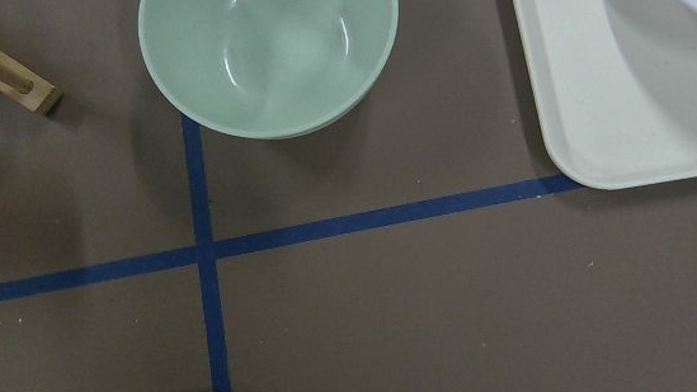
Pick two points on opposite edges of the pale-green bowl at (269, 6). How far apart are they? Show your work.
Actual span ≈ 13.4 cm
Edges: (139, 17), (396, 17)
Span in the image = 396 - 139 = 257 px
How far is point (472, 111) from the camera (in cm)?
34.5
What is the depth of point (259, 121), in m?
0.332
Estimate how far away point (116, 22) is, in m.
0.369
